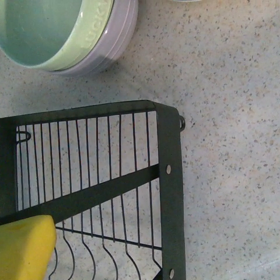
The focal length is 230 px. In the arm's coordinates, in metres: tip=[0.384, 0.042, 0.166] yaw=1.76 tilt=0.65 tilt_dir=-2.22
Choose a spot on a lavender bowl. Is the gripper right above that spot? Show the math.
Lavender bowl: pixel (120, 35)
Spot straight below the gripper: (236, 177)
Error right in the image ≈ -0.102 m
Error up in the image ≈ 0.144 m
Image right, in the arm's axes = (cos(yaw), sin(yaw)) = (cos(1.76), sin(1.76)) = (-0.188, 0.982)
Image up, in the arm's axes = (-sin(yaw), cos(yaw)) = (-0.982, -0.188)
Move = error right × image right + error up × image up = -0.102 × (-0.188, 0.982) + 0.144 × (-0.982, -0.188) = (-0.122, -0.127) m
New position = tip + move = (0.384, 0.042) + (-0.122, -0.127) = (0.262, -0.085) m
Length of the move = √((-0.122)² + (-0.127)²) = 0.176 m
Lined up (within 0.02 m)? 0.176 ≥ 0.02, so no
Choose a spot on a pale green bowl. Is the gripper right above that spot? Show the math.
Pale green bowl: pixel (36, 30)
Spot straight below the gripper: (236, 177)
Error right in the image ≈ -0.215 m
Error up in the image ≈ 0.169 m
Image right, in the arm's axes = (cos(yaw), sin(yaw)) = (cos(1.76), sin(1.76)) = (-0.188, 0.982)
Image up, in the arm's axes = (-sin(yaw), cos(yaw)) = (-0.982, -0.188)
Move = error right × image right + error up × image up = -0.215 × (-0.188, 0.982) + 0.169 × (-0.982, -0.188) = (-0.126, -0.243) m
New position = tip + move = (0.384, 0.042) + (-0.126, -0.243) = (0.258, -0.201) m
Length of the move = √((-0.126)² + (-0.243)²) = 0.274 m
Lined up (within 0.02 m)? 0.274 ≥ 0.02, so no
